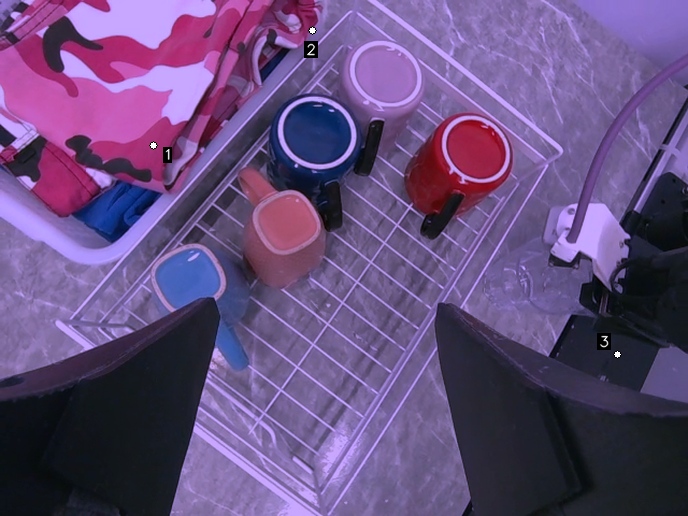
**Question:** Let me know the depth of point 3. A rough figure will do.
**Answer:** The camera is 52 cm from point 3.

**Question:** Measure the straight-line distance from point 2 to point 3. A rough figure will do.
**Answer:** Looks like 52 cm.

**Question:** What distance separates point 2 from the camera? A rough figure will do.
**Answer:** Estimated at 42 cm.

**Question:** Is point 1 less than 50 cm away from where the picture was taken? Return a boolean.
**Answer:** True

